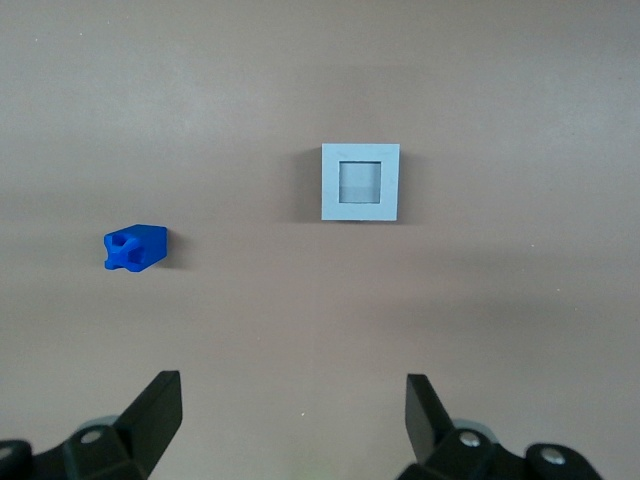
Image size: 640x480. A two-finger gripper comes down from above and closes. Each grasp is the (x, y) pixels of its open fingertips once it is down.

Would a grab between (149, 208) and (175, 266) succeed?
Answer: No

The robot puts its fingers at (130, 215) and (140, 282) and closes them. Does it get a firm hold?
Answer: Yes

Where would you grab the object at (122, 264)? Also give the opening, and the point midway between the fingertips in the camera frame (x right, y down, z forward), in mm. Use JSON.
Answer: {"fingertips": [[120, 217], [140, 281]], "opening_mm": 87, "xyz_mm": [-252, 12, 498]}

